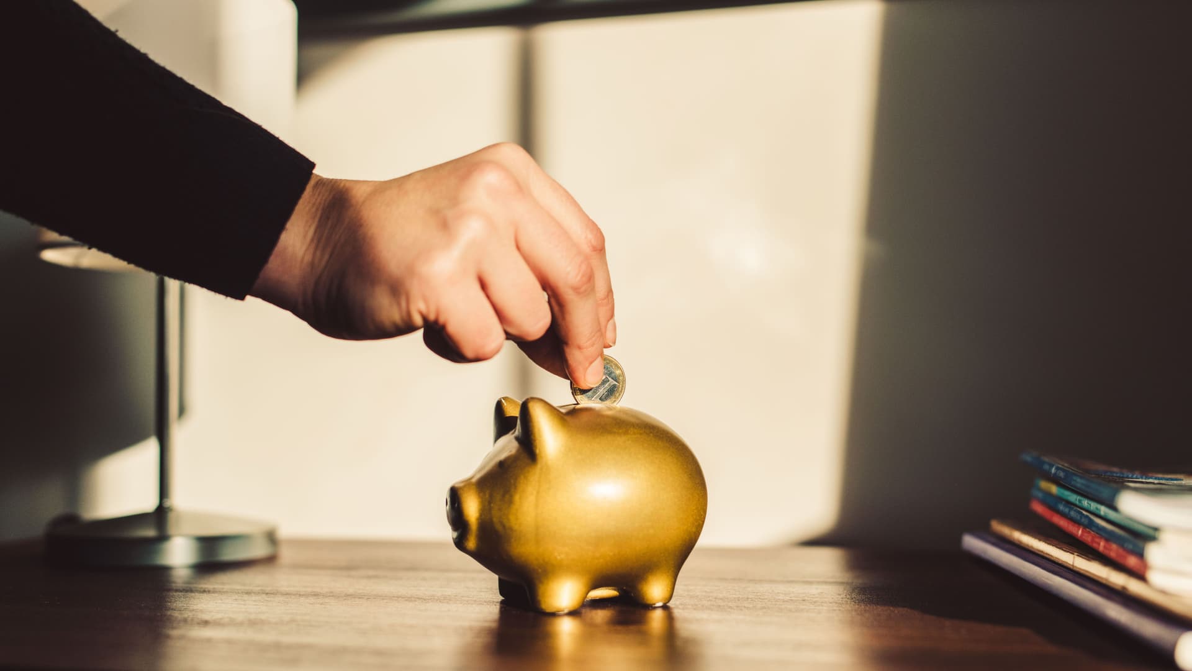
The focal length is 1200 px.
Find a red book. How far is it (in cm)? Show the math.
Pixel: (1092, 538)
Opposite edges: (1031, 503), (1146, 571)
Apparent span = sqrt((1146 - 1031)**2 + (571 - 503)**2) = 134 px
Physical span ~ 6.1 cm
Depth = focal length * physical span / apparent span = 1200 * 6.1 / 134 = 54.6 cm
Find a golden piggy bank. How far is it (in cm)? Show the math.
Pixel: (581, 505)
Opposite edges: (447, 503), (707, 505)
Apparent span = sqrt((707 - 447)**2 + (505 - 503)**2) = 260 px
Physical span ~ 11.8 cm
Depth = focal length * physical span / apparent span = 1200 * 11.8 / 260 = 54.5 cm
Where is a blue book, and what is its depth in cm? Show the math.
Pixel: (1093, 523)
Opposite edges: (1031, 491), (1146, 550)
Apparent span = sqrt((1146 - 1031)**2 + (550 - 491)**2) = 129 px
Physical span ~ 5.9 cm
Depth = focal length * physical span / apparent span = 1200 * 5.9 / 129 = 54.9 cm
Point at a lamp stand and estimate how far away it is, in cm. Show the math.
Pixel: (164, 520)
Opposite edges: (155, 564), (179, 284)
Apparent span = sqrt((179 - 155)**2 + (564 - 284)**2) = 281 px
Physical span ~ 17.0 cm
Depth = focal length * physical span / apparent span = 1200 * 17.0 / 281 = 72.6 cm
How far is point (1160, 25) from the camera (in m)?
0.791
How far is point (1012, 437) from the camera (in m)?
0.806
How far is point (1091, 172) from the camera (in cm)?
79.8
